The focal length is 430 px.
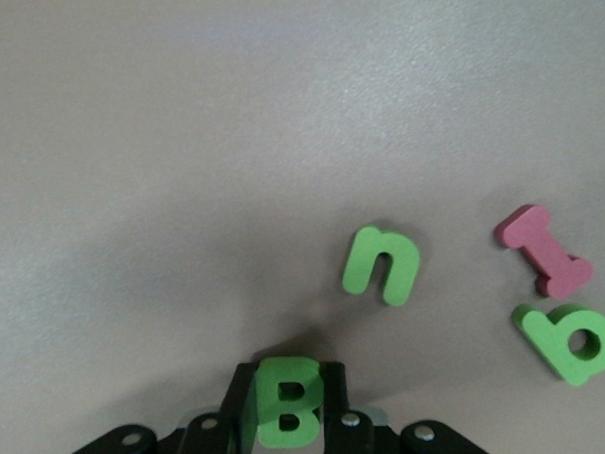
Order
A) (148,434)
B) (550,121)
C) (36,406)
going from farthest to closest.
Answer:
1. (36,406)
2. (550,121)
3. (148,434)

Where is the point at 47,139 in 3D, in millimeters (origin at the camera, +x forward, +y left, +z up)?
(154, 90, 31)

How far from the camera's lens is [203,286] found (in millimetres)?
156

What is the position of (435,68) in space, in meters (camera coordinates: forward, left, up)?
(0.141, -0.044, 0.053)

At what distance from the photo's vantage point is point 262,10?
143 mm

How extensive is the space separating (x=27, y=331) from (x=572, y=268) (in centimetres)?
19.6

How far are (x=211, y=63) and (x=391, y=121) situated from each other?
64mm

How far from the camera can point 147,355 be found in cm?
16.1

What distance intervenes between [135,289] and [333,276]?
72 mm

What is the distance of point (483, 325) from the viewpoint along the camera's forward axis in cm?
15.0

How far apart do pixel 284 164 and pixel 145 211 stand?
0.052m

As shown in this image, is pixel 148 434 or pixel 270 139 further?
pixel 270 139

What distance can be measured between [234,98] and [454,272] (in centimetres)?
9.7

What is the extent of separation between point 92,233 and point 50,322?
0.038 meters

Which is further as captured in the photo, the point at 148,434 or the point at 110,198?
the point at 110,198

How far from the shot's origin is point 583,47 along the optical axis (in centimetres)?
13.6

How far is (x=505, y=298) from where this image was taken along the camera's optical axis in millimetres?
148

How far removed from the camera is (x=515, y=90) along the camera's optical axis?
0.457 ft

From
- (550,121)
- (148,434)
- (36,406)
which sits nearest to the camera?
(148,434)

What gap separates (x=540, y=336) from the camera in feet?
0.464

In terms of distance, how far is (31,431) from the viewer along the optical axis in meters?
0.169

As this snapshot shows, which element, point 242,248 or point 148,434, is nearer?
point 148,434

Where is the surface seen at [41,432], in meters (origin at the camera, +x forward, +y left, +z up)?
(0.168, 0.101, -0.080)
